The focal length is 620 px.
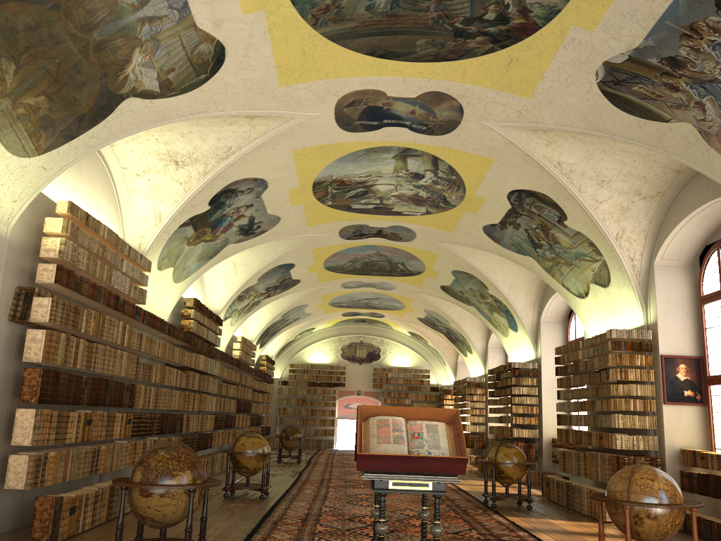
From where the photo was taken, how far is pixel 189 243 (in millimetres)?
14776

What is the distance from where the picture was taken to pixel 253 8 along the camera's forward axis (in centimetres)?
841

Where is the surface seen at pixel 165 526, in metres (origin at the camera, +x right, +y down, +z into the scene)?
(-2.34, 2.93, 7.51)

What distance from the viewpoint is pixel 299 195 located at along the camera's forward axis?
15.6 metres

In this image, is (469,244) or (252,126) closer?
(252,126)

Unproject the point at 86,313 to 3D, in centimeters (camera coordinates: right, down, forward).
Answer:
(-436, 48, 993)

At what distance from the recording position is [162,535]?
24.4 ft

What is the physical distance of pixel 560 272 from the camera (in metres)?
16.2

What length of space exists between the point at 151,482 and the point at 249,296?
1547 centimetres

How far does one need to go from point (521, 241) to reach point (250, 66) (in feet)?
30.4

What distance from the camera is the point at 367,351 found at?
126 feet

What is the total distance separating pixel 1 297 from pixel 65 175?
2648 millimetres

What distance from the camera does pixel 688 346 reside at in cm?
1288

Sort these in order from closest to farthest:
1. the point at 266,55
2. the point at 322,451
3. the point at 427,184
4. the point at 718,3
the point at 718,3, the point at 266,55, the point at 427,184, the point at 322,451

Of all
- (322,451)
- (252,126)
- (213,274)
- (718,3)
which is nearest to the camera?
(718,3)

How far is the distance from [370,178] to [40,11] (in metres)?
9.09

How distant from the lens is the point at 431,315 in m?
30.0

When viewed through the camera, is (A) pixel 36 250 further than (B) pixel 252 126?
No

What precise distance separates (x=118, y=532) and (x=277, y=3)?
6.93 metres

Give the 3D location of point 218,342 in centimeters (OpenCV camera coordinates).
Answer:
(-460, 193, 2022)

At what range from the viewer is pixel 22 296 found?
9.17 m

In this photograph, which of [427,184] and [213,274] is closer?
[427,184]

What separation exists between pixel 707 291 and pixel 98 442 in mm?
12616
